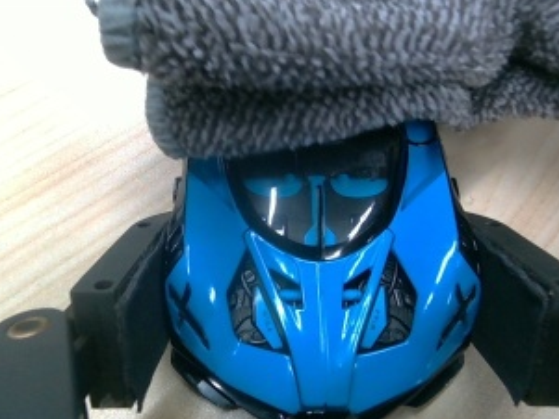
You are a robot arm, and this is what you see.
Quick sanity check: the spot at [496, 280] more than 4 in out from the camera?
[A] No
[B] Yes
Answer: [A] No
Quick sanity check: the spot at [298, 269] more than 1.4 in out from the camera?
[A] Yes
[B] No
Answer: [A] Yes
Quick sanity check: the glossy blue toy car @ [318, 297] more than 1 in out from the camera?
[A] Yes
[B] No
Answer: [A] Yes
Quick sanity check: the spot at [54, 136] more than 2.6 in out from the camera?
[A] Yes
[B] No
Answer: [A] Yes
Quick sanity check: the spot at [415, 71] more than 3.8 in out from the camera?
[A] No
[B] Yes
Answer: [A] No
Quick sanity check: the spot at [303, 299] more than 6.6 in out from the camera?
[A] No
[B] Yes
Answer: [A] No
